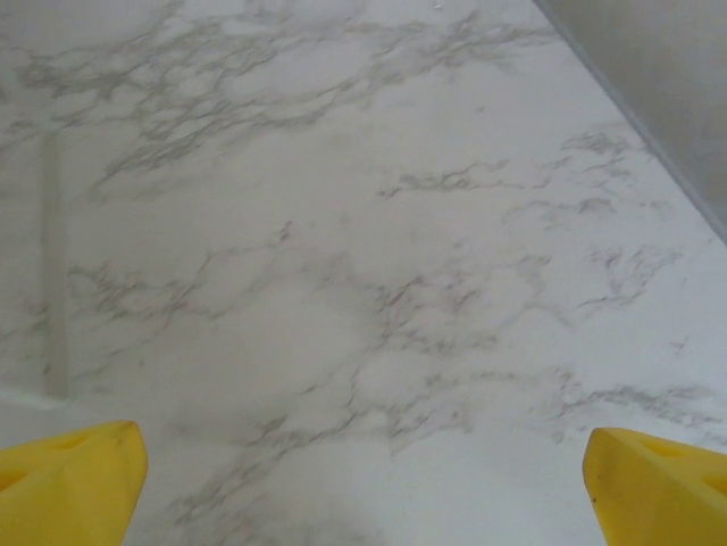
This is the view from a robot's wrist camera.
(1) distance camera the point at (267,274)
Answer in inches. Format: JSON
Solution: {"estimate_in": 10.9}
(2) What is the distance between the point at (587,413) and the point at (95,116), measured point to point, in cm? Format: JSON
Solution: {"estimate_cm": 38.8}
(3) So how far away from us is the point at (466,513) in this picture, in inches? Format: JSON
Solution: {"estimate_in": 8.8}
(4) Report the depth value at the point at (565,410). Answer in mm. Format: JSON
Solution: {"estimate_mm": 244}
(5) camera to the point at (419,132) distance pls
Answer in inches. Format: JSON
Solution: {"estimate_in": 12.9}
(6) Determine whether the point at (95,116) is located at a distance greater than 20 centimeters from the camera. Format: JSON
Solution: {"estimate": true}
